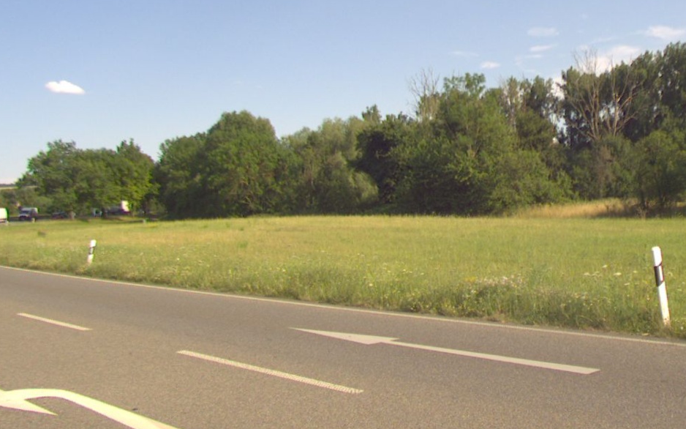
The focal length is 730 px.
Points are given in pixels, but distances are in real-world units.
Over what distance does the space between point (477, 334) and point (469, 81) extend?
59.3 m

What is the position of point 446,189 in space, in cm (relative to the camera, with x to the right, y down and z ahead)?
(989, -231, 6834)

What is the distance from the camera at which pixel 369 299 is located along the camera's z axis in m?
12.8

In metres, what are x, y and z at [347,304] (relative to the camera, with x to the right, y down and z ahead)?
(0.12, 1.54, 13.04)

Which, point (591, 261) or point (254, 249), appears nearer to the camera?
point (591, 261)

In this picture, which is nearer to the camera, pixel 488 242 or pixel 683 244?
pixel 683 244

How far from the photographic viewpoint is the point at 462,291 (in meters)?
11.8

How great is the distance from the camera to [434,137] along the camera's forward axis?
7610cm

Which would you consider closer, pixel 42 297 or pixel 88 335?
pixel 88 335

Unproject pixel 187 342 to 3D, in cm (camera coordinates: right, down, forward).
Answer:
(-186, 153, 946)

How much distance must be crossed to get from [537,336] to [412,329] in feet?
6.21

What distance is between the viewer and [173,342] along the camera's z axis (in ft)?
31.7

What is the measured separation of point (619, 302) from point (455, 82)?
6139 cm

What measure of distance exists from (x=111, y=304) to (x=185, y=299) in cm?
135

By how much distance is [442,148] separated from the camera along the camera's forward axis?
6766 cm

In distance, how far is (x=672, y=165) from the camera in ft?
146

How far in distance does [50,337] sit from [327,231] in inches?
942

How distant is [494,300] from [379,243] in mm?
16157

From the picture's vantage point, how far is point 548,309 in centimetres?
1001

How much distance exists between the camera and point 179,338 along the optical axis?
10177 millimetres

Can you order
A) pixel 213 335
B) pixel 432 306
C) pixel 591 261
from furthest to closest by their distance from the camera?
pixel 591 261
pixel 432 306
pixel 213 335

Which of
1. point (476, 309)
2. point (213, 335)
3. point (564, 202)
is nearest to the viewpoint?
point (213, 335)

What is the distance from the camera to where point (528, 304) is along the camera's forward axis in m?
10.3
